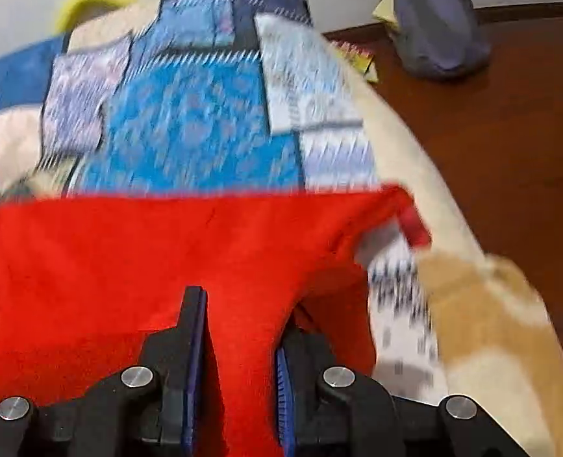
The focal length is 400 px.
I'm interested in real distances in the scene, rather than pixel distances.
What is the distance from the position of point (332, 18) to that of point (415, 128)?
24.09 inches

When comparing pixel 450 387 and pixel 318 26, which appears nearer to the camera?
pixel 450 387

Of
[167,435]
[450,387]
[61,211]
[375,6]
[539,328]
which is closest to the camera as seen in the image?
[167,435]

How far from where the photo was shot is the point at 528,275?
2.531 ft

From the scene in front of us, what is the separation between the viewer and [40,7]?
43.59 inches

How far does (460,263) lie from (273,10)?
1.785ft

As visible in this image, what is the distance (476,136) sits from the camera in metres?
1.034

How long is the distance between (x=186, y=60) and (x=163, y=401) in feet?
1.737

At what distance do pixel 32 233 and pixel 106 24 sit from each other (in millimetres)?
530

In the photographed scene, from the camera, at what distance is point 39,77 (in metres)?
0.593

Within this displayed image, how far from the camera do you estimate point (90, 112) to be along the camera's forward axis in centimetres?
55.6

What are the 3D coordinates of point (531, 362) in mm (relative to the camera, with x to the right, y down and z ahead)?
(194, 104, 249)

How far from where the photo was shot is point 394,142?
0.474 metres

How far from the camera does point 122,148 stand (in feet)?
1.571

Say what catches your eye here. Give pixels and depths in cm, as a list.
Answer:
- bedspread [191,110]: 49.1 cm
- grey backpack [437,19]: 112.0 cm
- red hoodie [126,279]: 30.8 cm

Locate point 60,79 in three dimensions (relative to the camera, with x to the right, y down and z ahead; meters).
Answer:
(-0.396, -0.269, 0.601)

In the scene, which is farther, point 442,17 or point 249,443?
point 442,17

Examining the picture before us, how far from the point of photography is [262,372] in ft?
0.287
